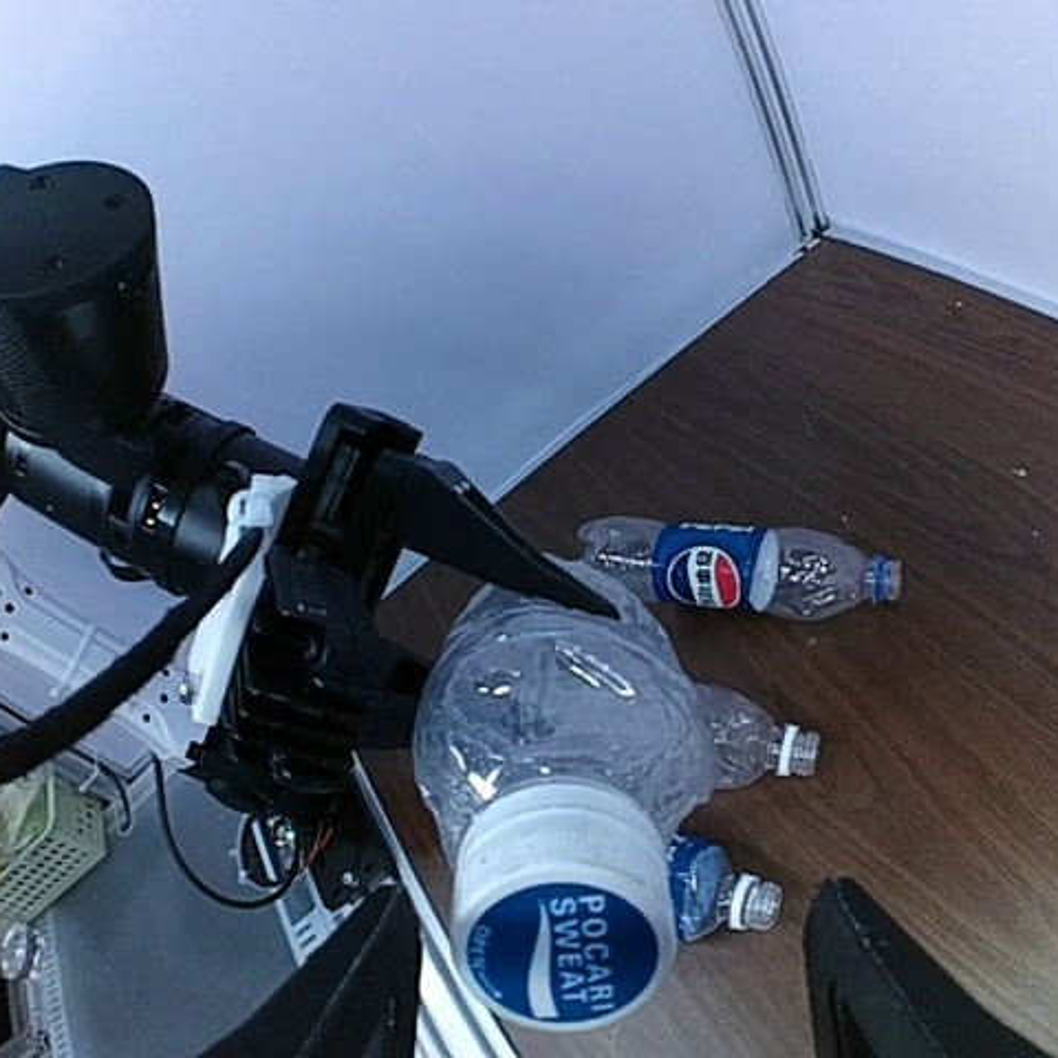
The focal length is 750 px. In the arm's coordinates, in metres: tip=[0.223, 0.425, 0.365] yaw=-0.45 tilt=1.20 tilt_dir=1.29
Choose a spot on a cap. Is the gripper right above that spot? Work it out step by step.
Cap: at (563, 913)
Going straight down, the gripper lands at: (613, 925)
Offset right in the picture ≈ -0.003 m
Offset up in the picture ≈ 0.000 m
Picture right, in the arm's axes = (cos(yaw), sin(yaw)) = (cos(-0.45), sin(-0.45)) = (0.900, -0.435)
Picture up, in the arm's axes = (-sin(yaw), cos(yaw)) = (0.435, 0.900)
Move = offset right × picture right + offset up × picture up = -0.003 × (0.900, -0.435) + 0.000 × (0.435, 0.900) = (-0.003, 0.001) m
Target = tip + move = (0.223, 0.425) + (-0.003, 0.001) = (0.220, 0.426) m
Distance to move = √((-0.003)² + 0.001²) = 0.003 m
Lined up (within 0.02 m)? 0.003 < 0.02, so yes
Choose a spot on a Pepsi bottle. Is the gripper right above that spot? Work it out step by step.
Pepsi bottle: at (799, 574)
Going straight down, the gripper lands at: (613, 925)
Offset right in the picture ≈ 0.011 m
Offset up in the picture ≈ 0.281 m
Picture right, in the arm's axes = (cos(yaw), sin(yaw)) = (cos(-0.45), sin(-0.45)) = (0.900, -0.435)
Picture up, in the arm's axes = (-sin(yaw), cos(yaw)) = (0.435, 0.900)
Move = offset right × picture right + offset up × picture up = 0.011 × (0.900, -0.435) + 0.281 × (0.435, 0.900) = (0.132, 0.248) m
Target = tip + move = (0.223, 0.425) + (0.132, 0.248) = (0.355, 0.673) m
Distance to move = √(0.132² + 0.248²) = 0.281 m
Lined up (within 0.02 m)? 0.281 ≥ 0.02, so no
